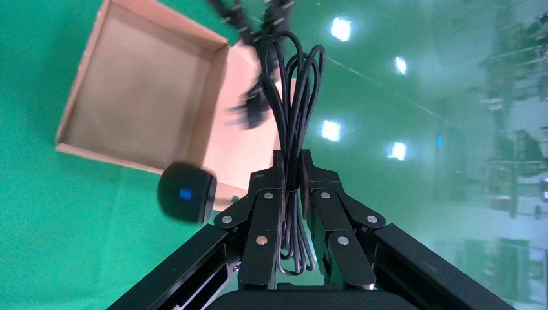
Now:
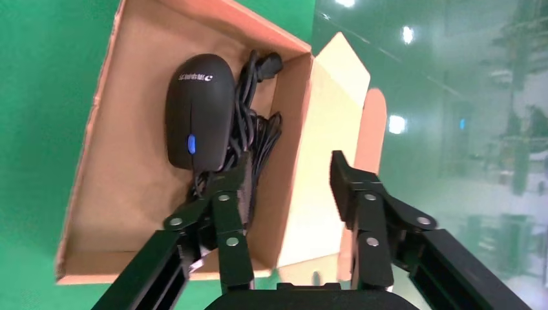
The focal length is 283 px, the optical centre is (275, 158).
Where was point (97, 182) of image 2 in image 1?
[95, 106]
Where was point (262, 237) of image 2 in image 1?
[196, 156]
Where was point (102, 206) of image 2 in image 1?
[97, 120]
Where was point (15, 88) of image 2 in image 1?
[59, 54]
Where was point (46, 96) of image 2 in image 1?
[73, 59]
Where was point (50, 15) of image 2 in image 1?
[78, 20]
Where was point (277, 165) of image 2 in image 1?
[207, 112]
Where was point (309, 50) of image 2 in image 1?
[226, 41]
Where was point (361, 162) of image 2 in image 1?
hidden
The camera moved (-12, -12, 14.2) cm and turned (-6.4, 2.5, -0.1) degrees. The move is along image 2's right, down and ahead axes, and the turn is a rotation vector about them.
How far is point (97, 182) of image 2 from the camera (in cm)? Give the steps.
Same point in image 1: (95, 106)
Lens distortion: small
With the camera's turn undone = (95, 106) rotated by (6.4, -2.5, 0.1) degrees = (72, 70)
Disparity in y = 70 - 182 = -112 px
Pixels from centre = 70 - 158 = -88 px
Depth = (focal length · move down - pixels from centre · move ahead) / disparity = (283 · (-12) - (-88) · 14.2) / (-112) = (-3396 - (-1249.6)) / (-112) = -2146.4 / (-112) = 19.2 cm
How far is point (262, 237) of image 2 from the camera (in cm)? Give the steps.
Same point in image 1: (196, 156)
Lens distortion: small
With the camera's turn undone = (196, 156) rotated by (6.4, -2.5, 0.1) degrees = (182, 124)
Disparity in y = 124 - 237 = -113 px
Pixels from centre = 124 - 158 = -34 px
Depth = (focal length · move down - pixels from centre · move ahead) / disparity = (283 · (-12) - (-34) · 14.2) / (-113) = (-3396 - (-482.8)) / (-113) = -2913.2 / (-113) = 25.8 cm
